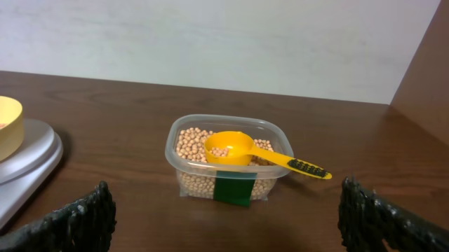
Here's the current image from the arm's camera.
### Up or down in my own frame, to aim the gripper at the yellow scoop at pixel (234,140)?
down

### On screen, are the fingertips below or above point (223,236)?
above

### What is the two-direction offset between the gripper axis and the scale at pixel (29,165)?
9.5 in left, 3.6 in down

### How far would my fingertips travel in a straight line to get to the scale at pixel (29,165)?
around 11.9 in

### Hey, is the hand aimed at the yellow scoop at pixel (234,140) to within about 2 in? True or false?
false

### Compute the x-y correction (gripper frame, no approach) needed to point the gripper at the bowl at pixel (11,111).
10.3 in left, 1.2 in down

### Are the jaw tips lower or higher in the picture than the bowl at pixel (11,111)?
lower

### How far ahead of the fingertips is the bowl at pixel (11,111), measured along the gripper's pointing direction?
around 7.4 in

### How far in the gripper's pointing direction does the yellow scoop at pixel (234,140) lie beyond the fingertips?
around 8.5 in

